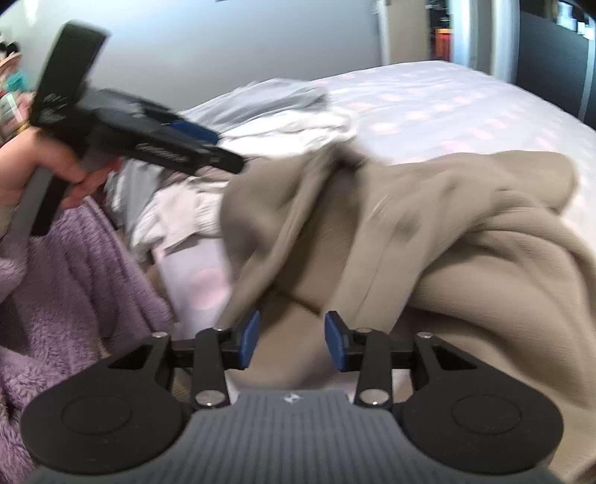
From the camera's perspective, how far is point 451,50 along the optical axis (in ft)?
9.297

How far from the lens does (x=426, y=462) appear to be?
35mm

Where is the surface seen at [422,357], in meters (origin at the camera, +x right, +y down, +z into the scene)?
(0.037, 0.033, 0.074)

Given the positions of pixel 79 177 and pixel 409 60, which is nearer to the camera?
pixel 79 177

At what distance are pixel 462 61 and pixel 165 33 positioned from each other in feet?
12.132

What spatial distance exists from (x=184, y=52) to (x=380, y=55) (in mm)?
1556

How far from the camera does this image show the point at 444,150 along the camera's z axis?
598mm

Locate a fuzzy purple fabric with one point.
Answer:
(67, 283)

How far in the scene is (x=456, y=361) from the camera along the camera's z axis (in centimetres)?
7.1

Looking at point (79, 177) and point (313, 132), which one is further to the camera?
point (313, 132)

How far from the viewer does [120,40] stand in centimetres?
105.4

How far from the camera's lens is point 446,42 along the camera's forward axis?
283.5 cm

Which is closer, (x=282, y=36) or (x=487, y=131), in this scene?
(x=487, y=131)

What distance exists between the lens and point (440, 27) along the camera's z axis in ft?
9.114

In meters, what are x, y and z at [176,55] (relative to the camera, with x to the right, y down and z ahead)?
(-0.756, -1.187, 1.301)

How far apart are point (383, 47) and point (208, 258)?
7.613ft

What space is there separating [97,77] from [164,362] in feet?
6.300

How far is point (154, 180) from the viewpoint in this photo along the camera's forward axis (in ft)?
1.566
